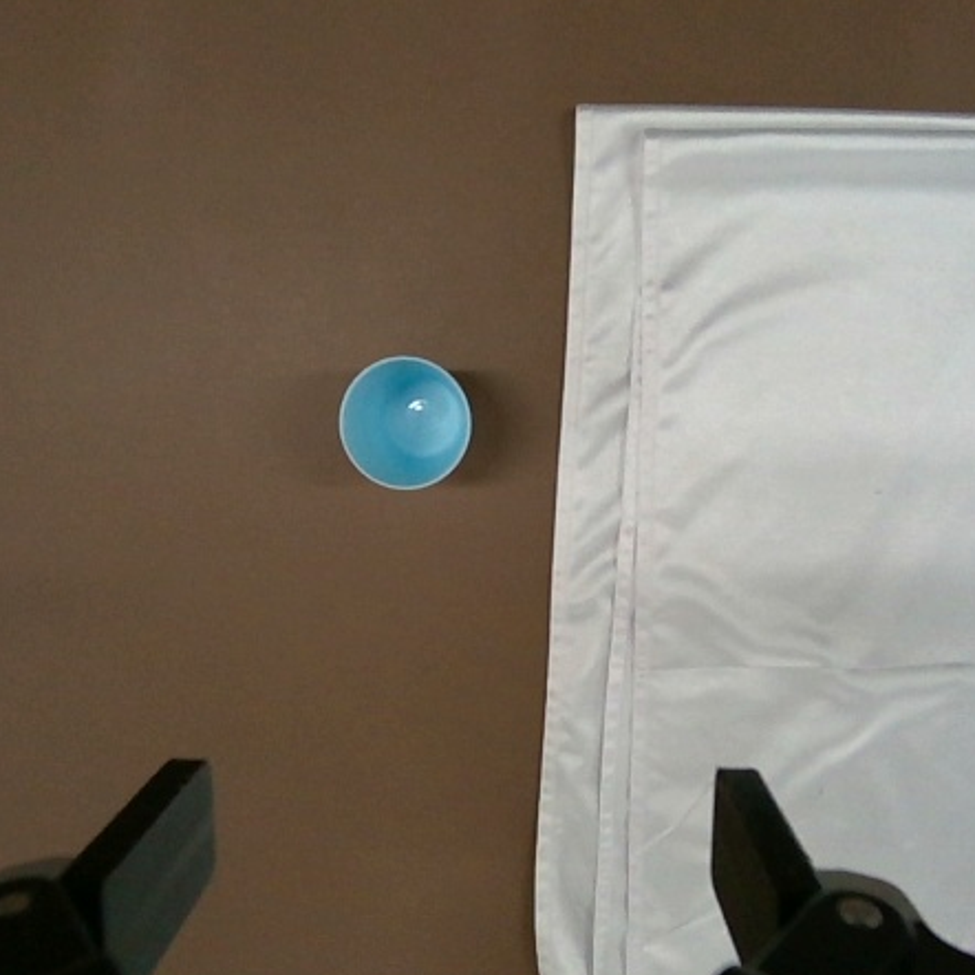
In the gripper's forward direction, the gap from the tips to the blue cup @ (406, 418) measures 41.9 centimeters.
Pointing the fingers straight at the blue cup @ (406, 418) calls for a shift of 6.6 centimeters left and 7.0 centimeters up.
